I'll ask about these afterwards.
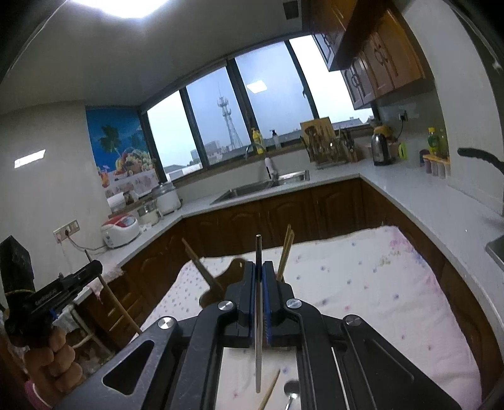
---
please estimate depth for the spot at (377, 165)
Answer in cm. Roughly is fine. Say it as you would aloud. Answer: One hundred fourteen centimetres.
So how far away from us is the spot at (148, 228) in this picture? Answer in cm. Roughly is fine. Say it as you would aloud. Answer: One hundred forty-nine centimetres.
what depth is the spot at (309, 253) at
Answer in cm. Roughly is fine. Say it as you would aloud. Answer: Fifty-eight centimetres.
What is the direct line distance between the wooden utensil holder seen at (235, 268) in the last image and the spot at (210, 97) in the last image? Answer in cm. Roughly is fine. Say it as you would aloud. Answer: Two hundred fourteen centimetres.
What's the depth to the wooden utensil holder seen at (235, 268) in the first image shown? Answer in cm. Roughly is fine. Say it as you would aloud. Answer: Thirty-four centimetres.
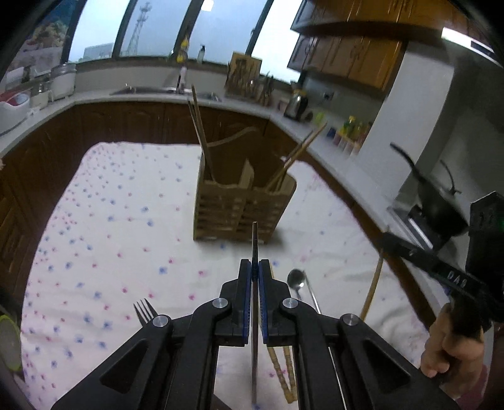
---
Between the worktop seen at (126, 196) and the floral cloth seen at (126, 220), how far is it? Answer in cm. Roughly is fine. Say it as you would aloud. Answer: Eight centimetres.
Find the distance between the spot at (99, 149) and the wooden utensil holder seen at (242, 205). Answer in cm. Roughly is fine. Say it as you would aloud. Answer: Fifty centimetres.
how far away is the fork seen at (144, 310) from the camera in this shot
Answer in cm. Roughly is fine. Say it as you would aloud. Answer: Twenty centimetres.
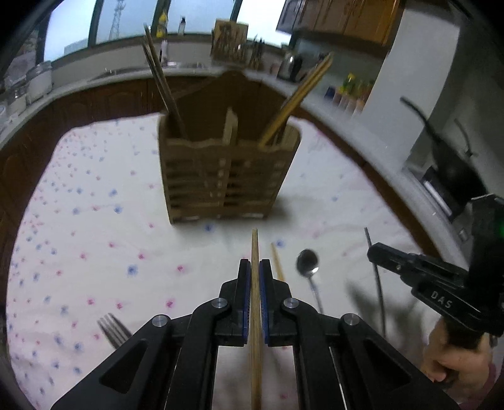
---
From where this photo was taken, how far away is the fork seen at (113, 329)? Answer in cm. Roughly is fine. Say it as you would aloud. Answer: Fourteen centimetres.
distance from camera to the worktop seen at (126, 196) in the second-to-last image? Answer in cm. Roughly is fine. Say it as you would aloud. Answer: Thirty-four centimetres.
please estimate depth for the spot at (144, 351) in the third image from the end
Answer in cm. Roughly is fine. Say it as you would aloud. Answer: Five centimetres.
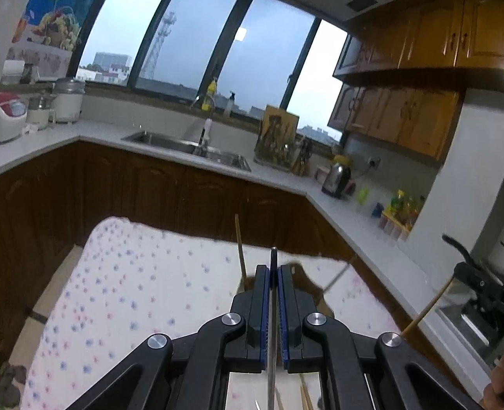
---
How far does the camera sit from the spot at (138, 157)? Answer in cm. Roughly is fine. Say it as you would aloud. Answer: One hundred twenty-one centimetres.
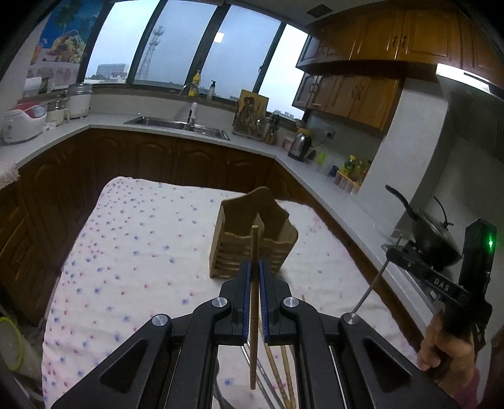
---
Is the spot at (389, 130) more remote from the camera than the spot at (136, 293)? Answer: Yes.
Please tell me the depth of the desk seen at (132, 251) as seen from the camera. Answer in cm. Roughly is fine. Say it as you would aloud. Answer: Thirty-five centimetres.
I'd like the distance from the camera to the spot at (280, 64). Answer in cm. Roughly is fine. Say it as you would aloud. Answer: One hundred sixty-one centimetres.
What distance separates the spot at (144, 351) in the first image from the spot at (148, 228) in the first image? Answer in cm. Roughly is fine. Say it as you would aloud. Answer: One hundred sixty-nine centimetres.
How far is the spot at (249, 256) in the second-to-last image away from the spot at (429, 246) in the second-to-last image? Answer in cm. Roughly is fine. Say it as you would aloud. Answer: Eighty-two centimetres.
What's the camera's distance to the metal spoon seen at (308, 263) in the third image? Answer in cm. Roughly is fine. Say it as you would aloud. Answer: Twenty-five centimetres.
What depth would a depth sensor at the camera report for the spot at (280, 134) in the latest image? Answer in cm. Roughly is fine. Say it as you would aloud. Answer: One hundred eighty-eight centimetres.
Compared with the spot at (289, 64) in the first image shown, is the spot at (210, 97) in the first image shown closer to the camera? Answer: No.
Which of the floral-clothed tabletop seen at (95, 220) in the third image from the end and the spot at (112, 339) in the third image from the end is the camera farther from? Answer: The floral-clothed tabletop seen at (95, 220) in the third image from the end.
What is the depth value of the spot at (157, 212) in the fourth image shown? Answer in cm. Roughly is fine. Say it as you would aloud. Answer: One hundred thirty-five centimetres.
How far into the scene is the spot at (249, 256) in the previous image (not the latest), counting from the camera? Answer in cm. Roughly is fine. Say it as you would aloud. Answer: Sixty-five centimetres.
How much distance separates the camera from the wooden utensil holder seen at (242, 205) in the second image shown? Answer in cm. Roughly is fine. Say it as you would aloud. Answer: Twenty-nine centimetres.
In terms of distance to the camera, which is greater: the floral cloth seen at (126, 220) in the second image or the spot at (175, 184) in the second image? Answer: The spot at (175, 184) in the second image.
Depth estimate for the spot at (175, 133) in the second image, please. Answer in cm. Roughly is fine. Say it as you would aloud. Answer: One hundred fifteen centimetres.
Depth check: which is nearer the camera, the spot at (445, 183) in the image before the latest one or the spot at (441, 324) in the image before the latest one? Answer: The spot at (441, 324) in the image before the latest one.
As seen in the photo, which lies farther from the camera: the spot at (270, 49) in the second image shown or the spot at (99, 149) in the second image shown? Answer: The spot at (270, 49) in the second image shown.
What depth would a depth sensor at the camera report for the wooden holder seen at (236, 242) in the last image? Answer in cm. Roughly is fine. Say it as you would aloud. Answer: Thirty-four centimetres.
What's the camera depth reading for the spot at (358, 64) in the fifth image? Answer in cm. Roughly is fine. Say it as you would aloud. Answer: Eighty-six centimetres.
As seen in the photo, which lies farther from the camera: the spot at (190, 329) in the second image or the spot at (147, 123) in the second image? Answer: The spot at (147, 123) in the second image.
